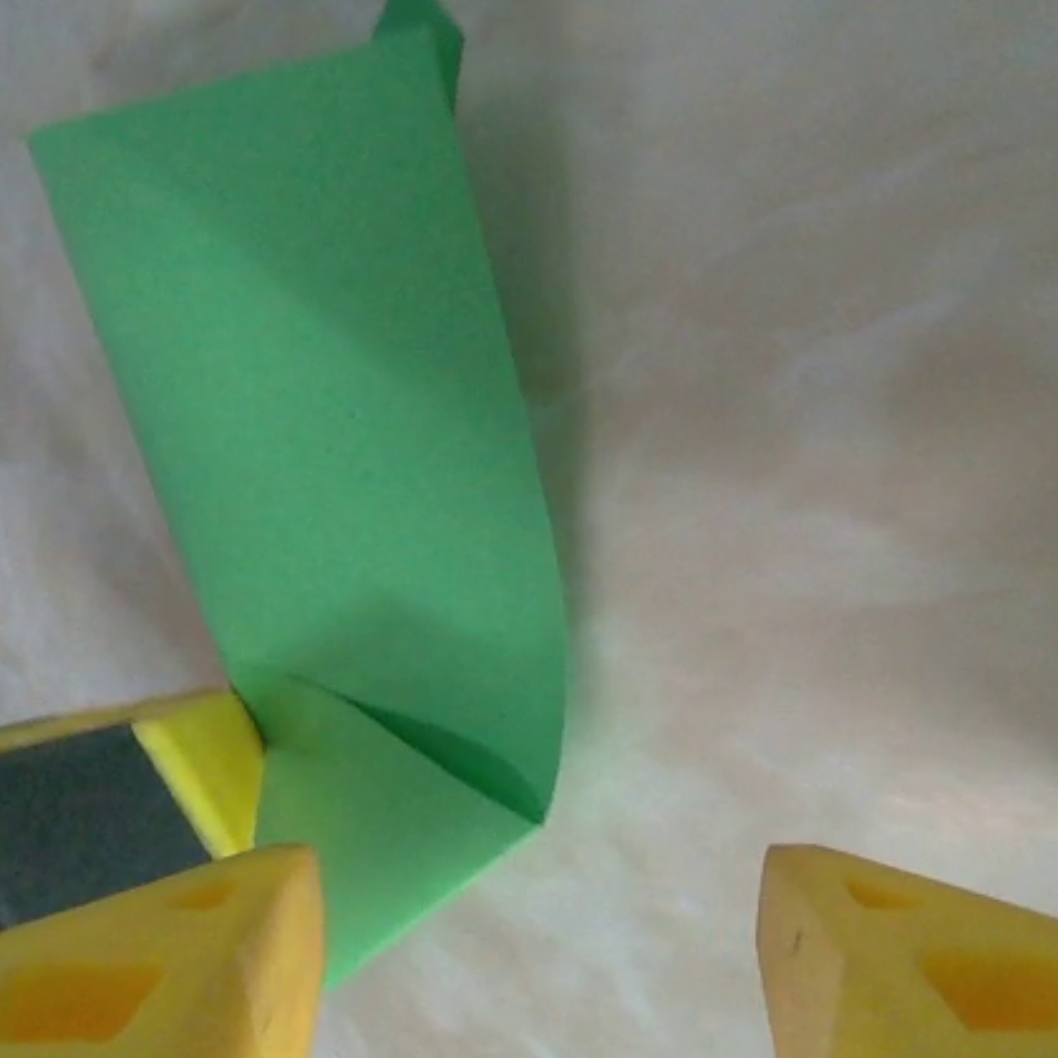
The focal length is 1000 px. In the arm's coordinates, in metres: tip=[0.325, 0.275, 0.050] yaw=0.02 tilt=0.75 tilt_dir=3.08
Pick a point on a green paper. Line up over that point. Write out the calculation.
Green paper: at (270, 233)
Going straight down, the gripper lands at: (764, 716)
Offset right in the picture: about -0.079 m
Offset up in the picture: about 0.053 m
Picture right, in the arm's axes = (cos(yaw), sin(yaw)) = (cos(0.02), sin(0.02)) = (1.000, 0.020)
Picture up, in the arm's axes = (-sin(yaw), cos(yaw)) = (-0.020, 1.000)
Move = offset right * picture right + offset up * picture up = -0.079 * (1.000, 0.020) + 0.053 * (-0.020, 1.000) = (-0.080, 0.051) m
Goal = tip + move = (0.325, 0.275) + (-0.080, 0.051) = (0.245, 0.326) m
Length of the move = sqrt((-0.080)^2 + 0.051^2) = 0.095 m
Lined up already (within 0.02 m)? 0.095 >= 0.02, so no
